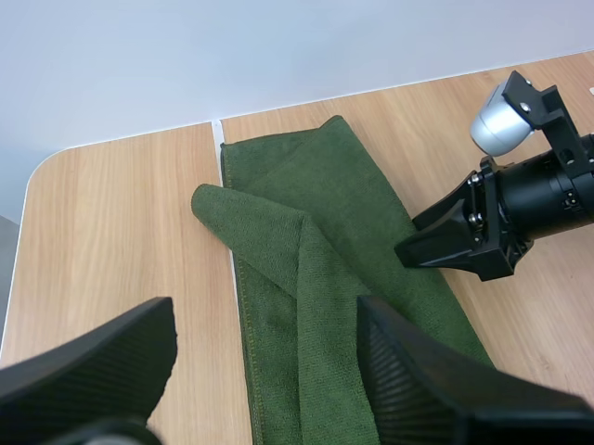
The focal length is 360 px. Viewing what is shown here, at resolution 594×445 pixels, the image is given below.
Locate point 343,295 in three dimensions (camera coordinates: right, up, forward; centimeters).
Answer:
(3.5, -6.6, 31.5)

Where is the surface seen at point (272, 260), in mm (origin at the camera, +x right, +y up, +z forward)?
(-29, -38, 335)

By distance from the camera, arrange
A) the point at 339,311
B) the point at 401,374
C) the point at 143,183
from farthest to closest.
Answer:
the point at 143,183 → the point at 339,311 → the point at 401,374

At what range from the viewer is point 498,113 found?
0.21 meters

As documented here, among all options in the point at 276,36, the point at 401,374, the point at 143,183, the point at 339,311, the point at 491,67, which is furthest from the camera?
the point at 491,67

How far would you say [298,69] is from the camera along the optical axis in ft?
1.27

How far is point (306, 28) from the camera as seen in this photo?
345 mm

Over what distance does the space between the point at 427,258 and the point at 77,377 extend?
0.26 m

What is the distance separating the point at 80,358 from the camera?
7.7 cm

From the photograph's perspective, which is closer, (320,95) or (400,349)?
(400,349)

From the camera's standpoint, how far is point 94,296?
34.0 cm

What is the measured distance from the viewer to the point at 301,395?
28.6 cm

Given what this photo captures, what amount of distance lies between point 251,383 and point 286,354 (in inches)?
1.43

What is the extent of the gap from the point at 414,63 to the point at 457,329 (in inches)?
11.59

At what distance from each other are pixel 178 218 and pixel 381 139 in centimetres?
23.6

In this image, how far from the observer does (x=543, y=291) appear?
1.057 feet

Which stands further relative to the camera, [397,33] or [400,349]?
[397,33]

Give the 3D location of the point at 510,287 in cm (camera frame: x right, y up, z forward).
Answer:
(18.8, -6.1, 32.5)

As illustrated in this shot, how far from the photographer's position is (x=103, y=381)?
0.08 metres

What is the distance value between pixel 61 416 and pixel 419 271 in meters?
0.29

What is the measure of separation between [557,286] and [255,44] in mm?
361

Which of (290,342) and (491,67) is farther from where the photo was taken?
(491,67)

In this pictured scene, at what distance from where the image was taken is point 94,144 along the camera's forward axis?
1.381 feet
